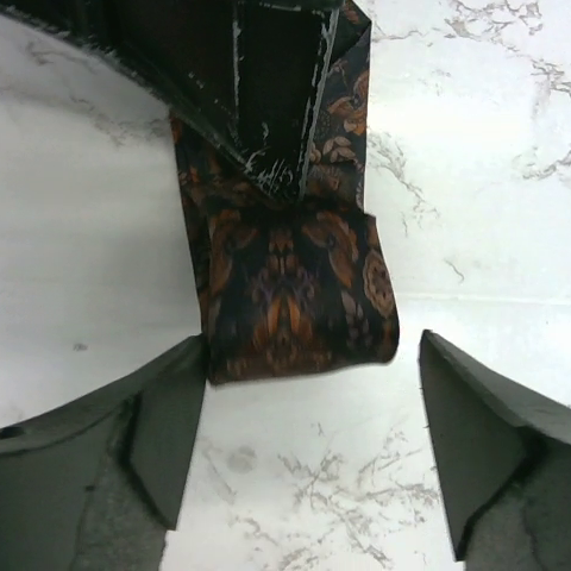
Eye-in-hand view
Q1. Give me the depth of the fabric at pixel 295,296. In millimetres, please. Format: JSON
A1. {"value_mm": 143}

